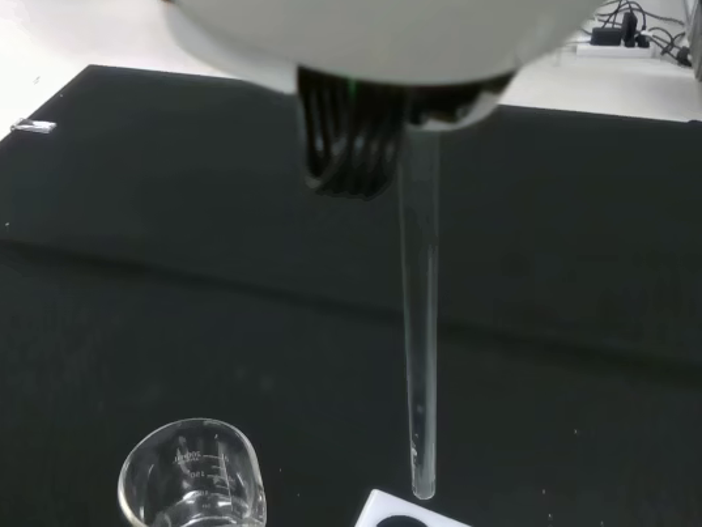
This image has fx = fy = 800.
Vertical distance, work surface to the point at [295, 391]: 0.0 cm.
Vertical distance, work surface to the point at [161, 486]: 6.6 cm.
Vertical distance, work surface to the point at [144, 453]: 9.6 cm.
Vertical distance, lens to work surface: 43.0 cm.
